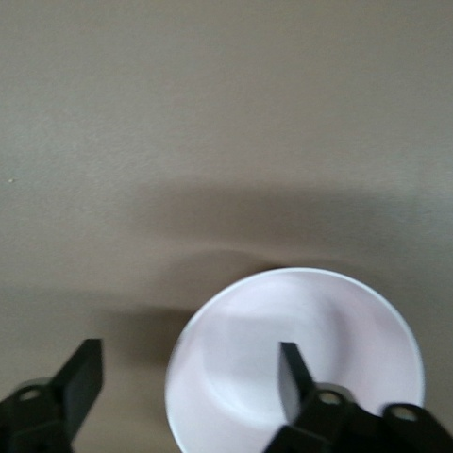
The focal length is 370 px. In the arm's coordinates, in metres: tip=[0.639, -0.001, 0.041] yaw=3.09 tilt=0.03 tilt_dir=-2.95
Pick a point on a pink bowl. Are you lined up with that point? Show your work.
Pink bowl: at (333, 330)
Going straight down, the gripper lands at: (192, 343)
Gap right in the image ≈ 0.081 m
Gap up in the image ≈ -0.001 m
Image right, in the arm's axes = (cos(yaw), sin(yaw)) = (cos(3.09), sin(3.09)) = (-0.999, 0.052)
Image up, in the arm's axes = (-sin(yaw), cos(yaw)) = (-0.052, -0.999)
Move = gap right × image right + gap up × image up = 0.081 × (-0.999, 0.052) + (-0.001) × (-0.052, -0.999) = (-0.081, 0.005) m
New position = tip + move = (0.639, -0.001) + (-0.081, 0.005) = (0.558, 0.004) m
Distance to move = √((-0.081)² + 0.005²) = 0.081 m
Lined up (within 0.02 m)? 0.081 ≥ 0.02, so no
